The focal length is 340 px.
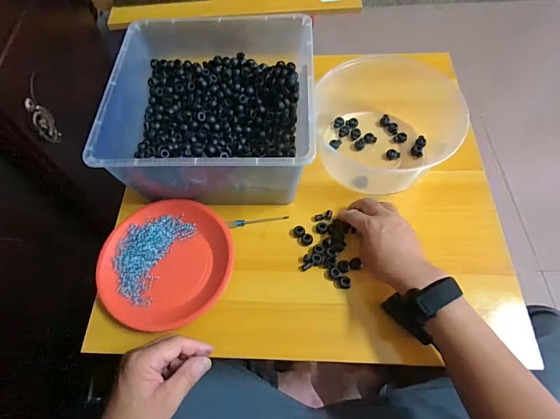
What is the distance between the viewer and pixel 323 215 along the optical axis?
54.4 centimetres

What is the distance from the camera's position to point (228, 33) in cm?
58.4

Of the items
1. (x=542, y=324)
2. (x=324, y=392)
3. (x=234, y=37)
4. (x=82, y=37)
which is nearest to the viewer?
(x=542, y=324)

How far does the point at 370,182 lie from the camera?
0.567 m

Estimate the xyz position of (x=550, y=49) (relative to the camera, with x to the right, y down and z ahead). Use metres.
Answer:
(1.079, -0.636, 1.434)

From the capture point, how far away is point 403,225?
45.6 centimetres

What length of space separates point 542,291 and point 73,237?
3.975 feet

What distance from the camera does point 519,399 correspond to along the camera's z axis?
1.065ft

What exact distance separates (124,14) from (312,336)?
0.819 m

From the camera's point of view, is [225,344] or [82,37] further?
[82,37]

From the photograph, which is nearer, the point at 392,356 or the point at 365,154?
the point at 392,356

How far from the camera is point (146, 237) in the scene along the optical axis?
1.708 feet

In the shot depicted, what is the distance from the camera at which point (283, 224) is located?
1.804 feet

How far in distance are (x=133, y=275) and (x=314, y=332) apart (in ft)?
0.994

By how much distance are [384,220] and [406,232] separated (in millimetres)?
31

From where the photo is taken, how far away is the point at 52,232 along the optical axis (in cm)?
64.5

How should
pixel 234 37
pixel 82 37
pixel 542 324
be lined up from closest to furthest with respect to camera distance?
pixel 542 324 < pixel 234 37 < pixel 82 37

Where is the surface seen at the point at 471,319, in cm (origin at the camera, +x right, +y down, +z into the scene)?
(20.9, 12.0, 38.0)

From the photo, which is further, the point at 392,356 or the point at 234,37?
the point at 234,37

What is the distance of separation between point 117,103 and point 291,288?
398mm

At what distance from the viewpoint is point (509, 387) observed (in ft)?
1.090

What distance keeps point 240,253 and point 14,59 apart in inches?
18.07

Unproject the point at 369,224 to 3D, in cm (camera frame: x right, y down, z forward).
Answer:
(11.7, 2.0, 45.5)
